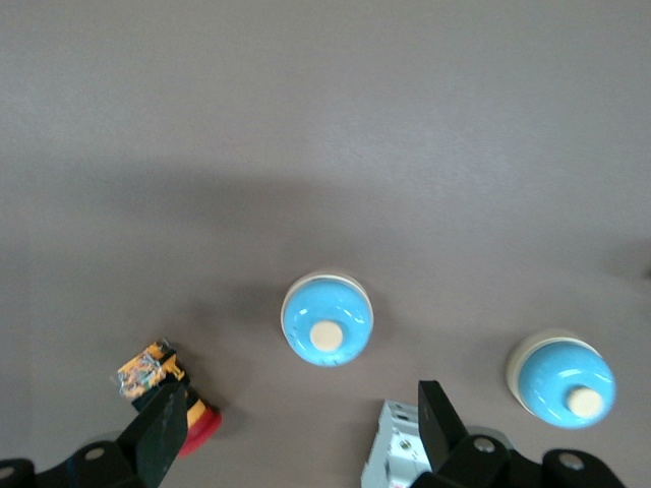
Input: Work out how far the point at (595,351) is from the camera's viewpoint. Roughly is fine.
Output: 265 mm.
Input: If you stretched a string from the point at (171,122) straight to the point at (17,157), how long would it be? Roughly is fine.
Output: 112 mm.
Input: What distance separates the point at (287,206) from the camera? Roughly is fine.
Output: 272 mm.
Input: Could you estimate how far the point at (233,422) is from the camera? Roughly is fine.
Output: 302 mm.
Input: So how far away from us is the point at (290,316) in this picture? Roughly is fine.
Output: 256 mm.
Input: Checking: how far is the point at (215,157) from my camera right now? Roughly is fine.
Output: 267 mm.
